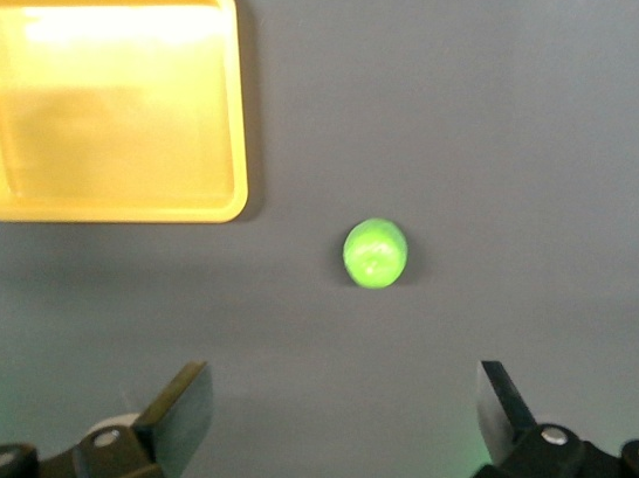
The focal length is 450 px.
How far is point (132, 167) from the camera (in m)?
0.545
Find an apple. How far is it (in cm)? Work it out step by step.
Pixel: (375, 253)
Edges: (375, 217), (375, 289)
Size in the image = 289 − 217 = 72 px
Physical size ≈ 8.4 cm
Distance from the camera = focal length × physical size / size in the image = 450 × 8.4 / 72 = 52.5 cm
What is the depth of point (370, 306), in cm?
58.1
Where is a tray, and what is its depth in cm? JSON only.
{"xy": [117, 99], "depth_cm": 52.7}
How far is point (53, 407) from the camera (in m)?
0.633
